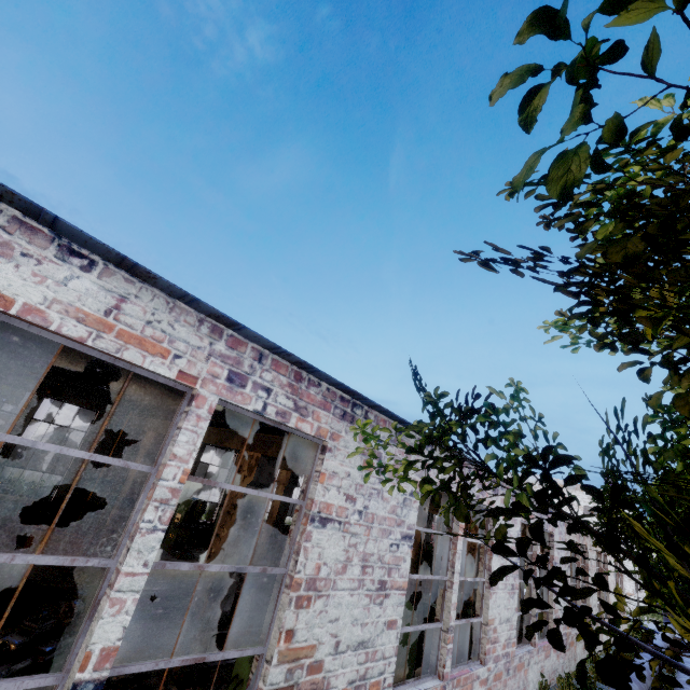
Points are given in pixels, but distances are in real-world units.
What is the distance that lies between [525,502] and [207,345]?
132 inches

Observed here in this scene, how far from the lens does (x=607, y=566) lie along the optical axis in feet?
64.3

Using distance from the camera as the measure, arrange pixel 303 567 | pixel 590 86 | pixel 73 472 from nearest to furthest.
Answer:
1. pixel 590 86
2. pixel 303 567
3. pixel 73 472

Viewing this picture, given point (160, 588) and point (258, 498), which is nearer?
point (258, 498)

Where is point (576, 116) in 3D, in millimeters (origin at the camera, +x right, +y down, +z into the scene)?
(828, -816, 1235)

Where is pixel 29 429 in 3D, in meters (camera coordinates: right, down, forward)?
(-18.74, 5.03, 20.50)

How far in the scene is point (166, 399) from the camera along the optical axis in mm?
7445

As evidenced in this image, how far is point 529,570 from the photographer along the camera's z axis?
2.76 metres

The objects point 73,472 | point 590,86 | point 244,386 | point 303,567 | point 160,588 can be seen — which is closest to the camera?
point 590,86

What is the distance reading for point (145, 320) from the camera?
3.17m

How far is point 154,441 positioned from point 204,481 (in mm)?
9143

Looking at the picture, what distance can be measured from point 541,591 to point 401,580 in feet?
45.4

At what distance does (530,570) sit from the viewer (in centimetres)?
276

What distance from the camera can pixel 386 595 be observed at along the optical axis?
5.29m

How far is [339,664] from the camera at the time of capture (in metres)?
4.47

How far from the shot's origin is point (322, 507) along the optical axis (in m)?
4.53

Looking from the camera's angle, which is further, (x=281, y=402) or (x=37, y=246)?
(x=281, y=402)

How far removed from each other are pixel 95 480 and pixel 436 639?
494 inches

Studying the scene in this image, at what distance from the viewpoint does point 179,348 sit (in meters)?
3.38

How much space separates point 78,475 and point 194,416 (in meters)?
12.7

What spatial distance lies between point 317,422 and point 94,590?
13.0ft

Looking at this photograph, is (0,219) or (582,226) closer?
(582,226)

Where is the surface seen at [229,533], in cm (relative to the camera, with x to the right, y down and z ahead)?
(-226, 368, 674)
